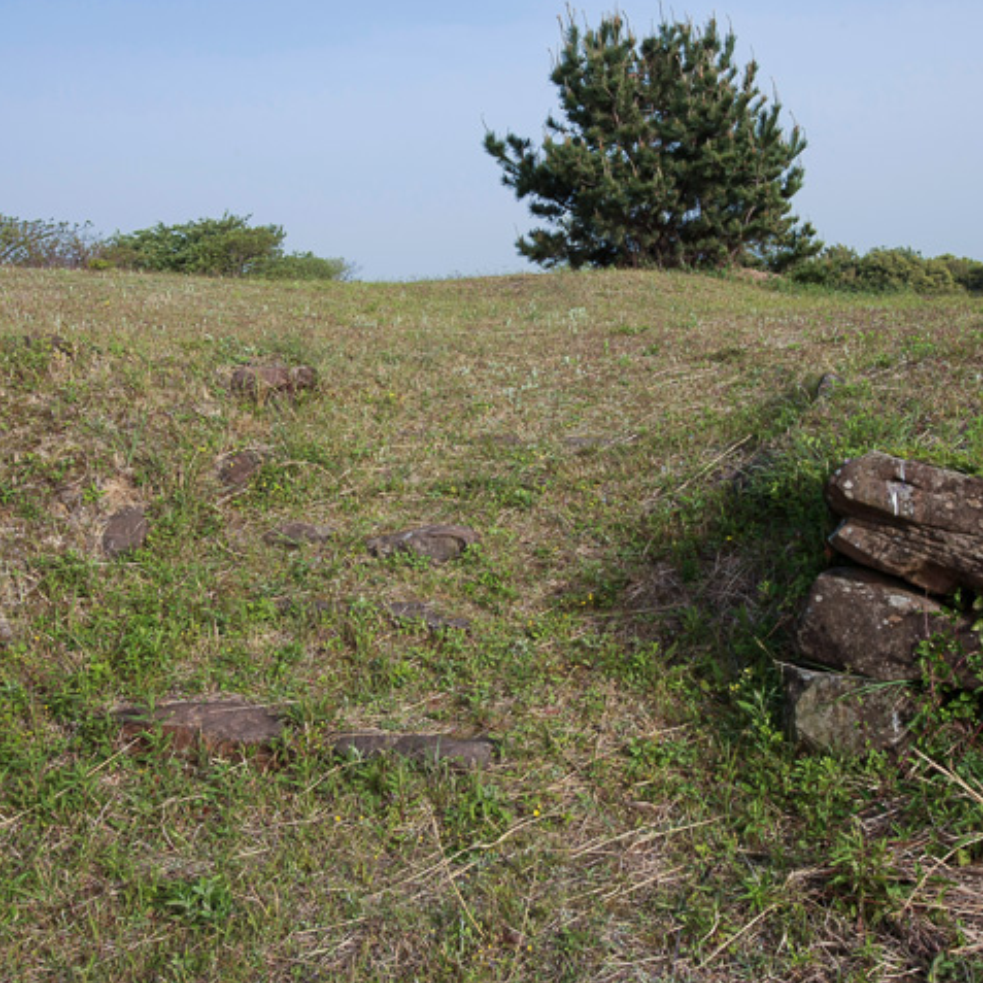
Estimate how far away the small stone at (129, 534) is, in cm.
529.7
